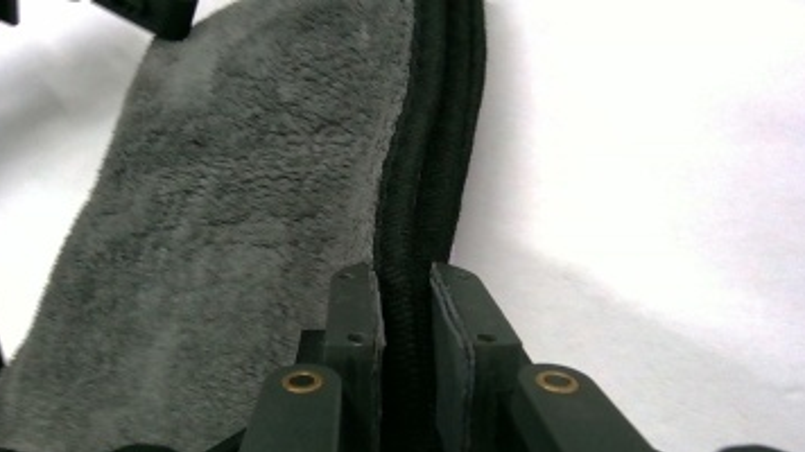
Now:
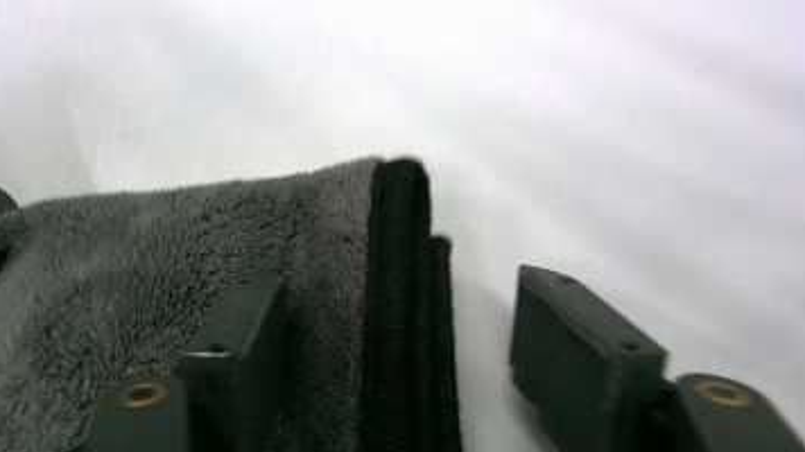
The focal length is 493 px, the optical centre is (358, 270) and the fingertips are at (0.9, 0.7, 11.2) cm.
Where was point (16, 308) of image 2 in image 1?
[204, 67]
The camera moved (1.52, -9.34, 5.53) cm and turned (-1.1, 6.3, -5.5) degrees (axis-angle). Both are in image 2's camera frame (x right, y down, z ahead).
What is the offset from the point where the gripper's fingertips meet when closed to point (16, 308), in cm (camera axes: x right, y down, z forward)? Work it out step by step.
Same point in image 1: (204, 67)
Lens distortion: small
With the camera's turn undone = (204, 67) rotated by (1.1, -6.3, 5.5) degrees = (163, 30)
Shift in y = 30 - 308 = -278 px
Pixels from centre = 30 - 270 = -240 px
Depth = (focal length × move down - pixels from centre × move ahead) / shift = (493 × (-9.34) - (-240) × 5.53) / (-278) = (-4604.62 - (-1327.2)) / (-278) = -3277.42 / (-278) = 11.8 cm
Right of the camera = (x - centre x) × depth / focal length = (16 - 358) × 11.8 / 493 = -8.2 cm
Down from the camera = (y - centre y) × depth / focal length = (308 - 270) × 11.8 / 493 = 0.9 cm
From the fingertips = (right, down, depth) - fingertips = (-8.2, 0.9, 11.8) - (0.9, 0.7, 11.2) = (-9.1, 0.2, 0.6) cm
Would the fingertips close on that exact spot? no
